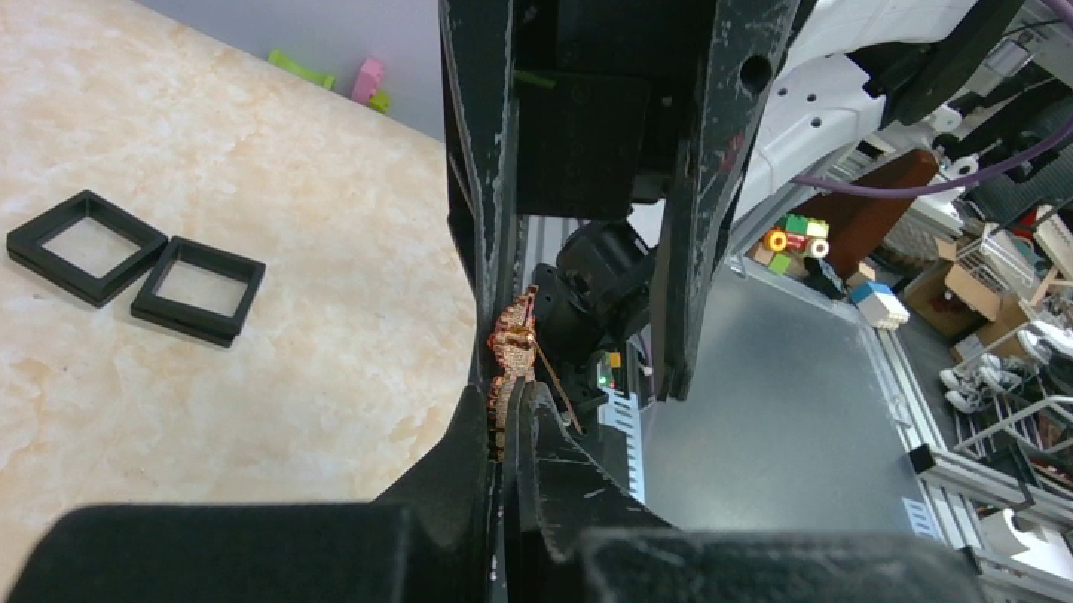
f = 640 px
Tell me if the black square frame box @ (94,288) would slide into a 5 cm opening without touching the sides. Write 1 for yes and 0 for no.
0

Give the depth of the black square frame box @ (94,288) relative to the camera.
42.4 cm

